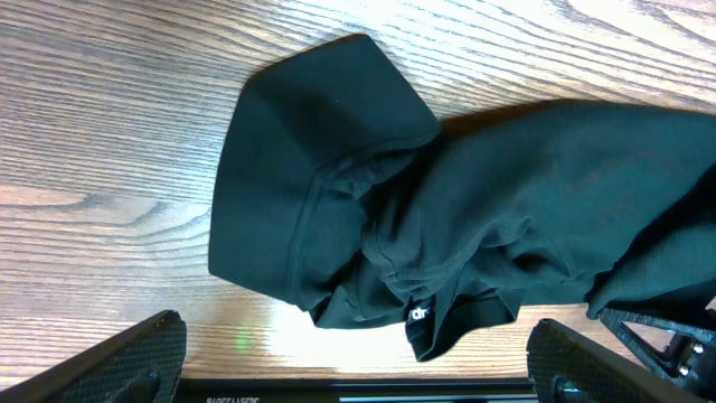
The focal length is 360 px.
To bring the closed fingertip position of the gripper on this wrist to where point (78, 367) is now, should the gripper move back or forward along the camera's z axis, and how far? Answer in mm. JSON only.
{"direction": "back", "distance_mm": 32}

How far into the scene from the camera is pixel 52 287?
255mm

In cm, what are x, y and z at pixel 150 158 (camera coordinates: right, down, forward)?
(-12.0, -2.5, 20.8)

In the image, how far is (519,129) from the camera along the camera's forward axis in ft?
0.653

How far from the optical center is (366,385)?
0.381m

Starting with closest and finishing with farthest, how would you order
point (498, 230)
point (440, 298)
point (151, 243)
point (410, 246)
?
point (410, 246), point (498, 230), point (151, 243), point (440, 298)

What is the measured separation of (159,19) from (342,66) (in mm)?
88

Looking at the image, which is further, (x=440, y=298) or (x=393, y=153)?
(x=440, y=298)

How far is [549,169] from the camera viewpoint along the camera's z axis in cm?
19.9

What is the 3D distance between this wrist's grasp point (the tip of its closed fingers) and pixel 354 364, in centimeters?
29.8

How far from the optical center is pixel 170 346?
8.9cm

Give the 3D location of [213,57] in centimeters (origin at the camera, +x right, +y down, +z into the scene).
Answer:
(-7.3, -7.2, 18.1)

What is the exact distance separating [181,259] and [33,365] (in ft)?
0.604

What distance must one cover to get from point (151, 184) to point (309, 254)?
10.8 cm

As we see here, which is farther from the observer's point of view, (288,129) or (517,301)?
(517,301)

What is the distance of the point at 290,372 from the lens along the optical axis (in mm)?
358

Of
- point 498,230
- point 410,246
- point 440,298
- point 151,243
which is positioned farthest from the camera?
point 440,298

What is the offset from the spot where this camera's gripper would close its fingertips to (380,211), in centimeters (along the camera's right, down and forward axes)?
(1.3, -2.9, 10.0)

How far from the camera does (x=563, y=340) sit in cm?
8.0

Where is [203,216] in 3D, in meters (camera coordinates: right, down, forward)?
(-0.101, 0.009, 0.236)

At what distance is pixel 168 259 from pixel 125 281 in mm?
40

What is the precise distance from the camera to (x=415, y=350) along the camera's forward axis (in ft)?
0.923

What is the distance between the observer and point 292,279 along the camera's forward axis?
259mm

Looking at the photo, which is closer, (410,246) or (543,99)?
(410,246)

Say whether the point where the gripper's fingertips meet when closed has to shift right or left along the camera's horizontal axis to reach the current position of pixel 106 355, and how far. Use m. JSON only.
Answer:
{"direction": "left", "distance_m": 0.046}

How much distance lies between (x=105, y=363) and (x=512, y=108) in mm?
223

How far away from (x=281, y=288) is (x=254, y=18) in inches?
6.92
